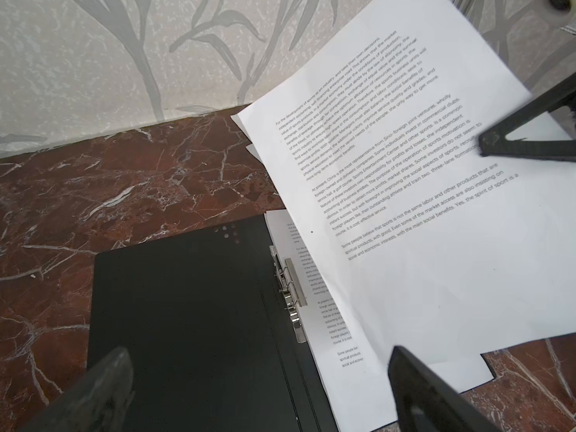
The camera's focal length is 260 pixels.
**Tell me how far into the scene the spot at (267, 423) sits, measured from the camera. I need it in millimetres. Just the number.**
297

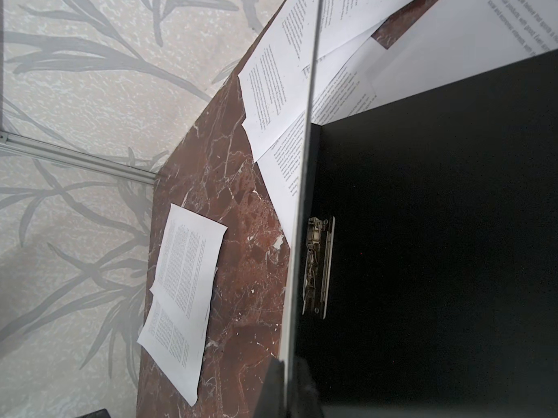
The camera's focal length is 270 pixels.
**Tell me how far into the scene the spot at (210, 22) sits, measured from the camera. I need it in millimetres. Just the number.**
514

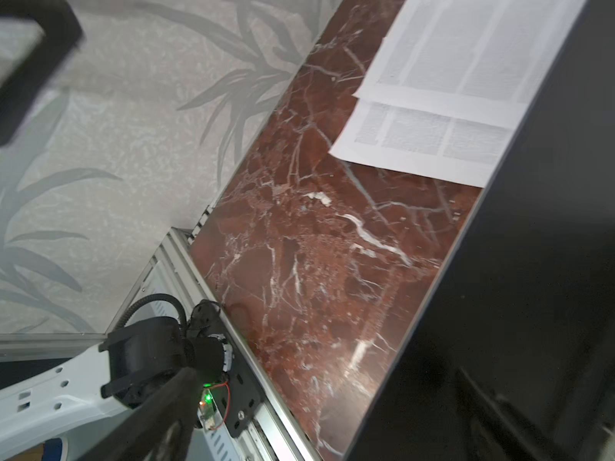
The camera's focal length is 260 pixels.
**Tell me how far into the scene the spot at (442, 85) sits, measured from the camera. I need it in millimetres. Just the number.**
338

